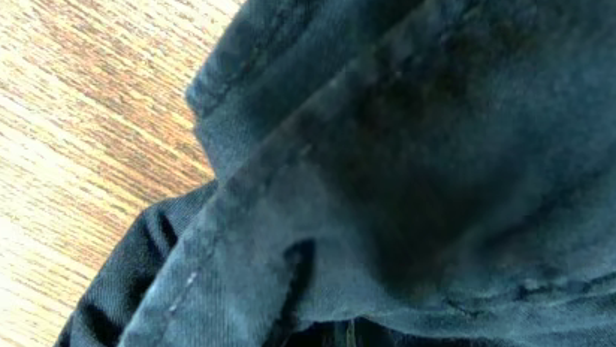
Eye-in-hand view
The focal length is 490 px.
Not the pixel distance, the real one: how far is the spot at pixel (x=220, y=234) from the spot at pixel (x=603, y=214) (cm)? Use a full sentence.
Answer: A straight line from the spot at pixel (x=220, y=234) to the spot at pixel (x=603, y=214) would be 7.2 centimetres long.
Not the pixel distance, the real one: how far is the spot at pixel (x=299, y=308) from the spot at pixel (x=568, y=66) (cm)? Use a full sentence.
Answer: A straight line from the spot at pixel (x=299, y=308) to the spot at pixel (x=568, y=66) would be 6.4 centimetres long.
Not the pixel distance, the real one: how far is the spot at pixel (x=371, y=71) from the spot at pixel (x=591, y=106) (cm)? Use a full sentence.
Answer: A straight line from the spot at pixel (x=371, y=71) to the spot at pixel (x=591, y=106) would be 3.9 centimetres long.
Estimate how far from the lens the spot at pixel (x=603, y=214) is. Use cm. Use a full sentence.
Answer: The spot at pixel (x=603, y=214) lies at roughly 8.8 centimetres from the camera.
